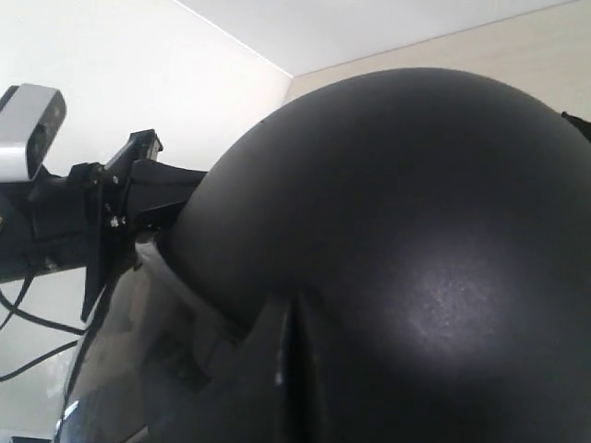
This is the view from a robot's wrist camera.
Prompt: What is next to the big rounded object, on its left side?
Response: A black mechanical device with a silver part is next to it.

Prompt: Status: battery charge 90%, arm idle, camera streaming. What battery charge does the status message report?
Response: 90%

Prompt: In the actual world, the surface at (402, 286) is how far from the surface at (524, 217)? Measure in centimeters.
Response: approx 3.3 centimetres

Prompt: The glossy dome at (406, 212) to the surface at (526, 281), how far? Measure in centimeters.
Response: Estimated: 2.9 centimetres.

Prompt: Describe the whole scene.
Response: A big, smooth black rounded object fills most of the view, with soft light reflecting off it. At the left is a black mechanical device with a silver part and thin dark cables. Behind them are a plain white area and a beige surface.

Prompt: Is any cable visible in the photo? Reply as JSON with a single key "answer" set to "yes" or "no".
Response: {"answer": "yes"}

